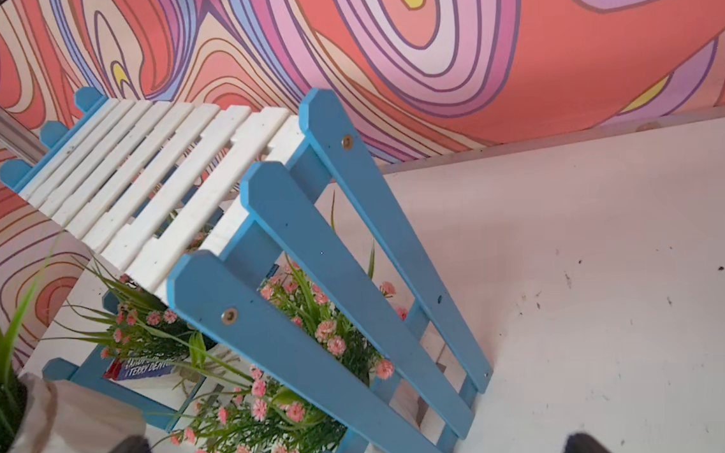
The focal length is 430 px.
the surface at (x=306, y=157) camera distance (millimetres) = 183
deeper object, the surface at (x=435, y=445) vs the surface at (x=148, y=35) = surface at (x=148, y=35)
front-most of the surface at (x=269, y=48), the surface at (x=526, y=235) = surface at (x=526, y=235)
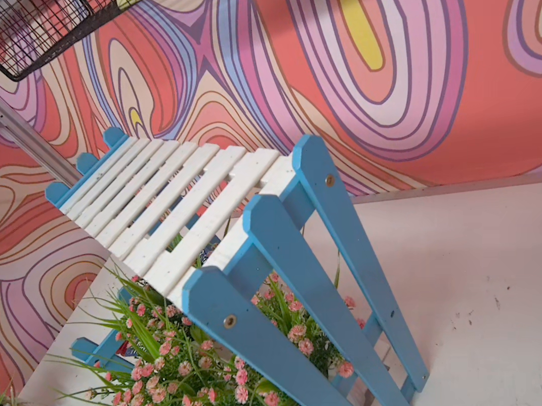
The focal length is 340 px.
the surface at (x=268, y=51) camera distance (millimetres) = 491
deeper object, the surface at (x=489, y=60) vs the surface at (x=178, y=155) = surface at (x=489, y=60)
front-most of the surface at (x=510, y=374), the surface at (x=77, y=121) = surface at (x=510, y=374)
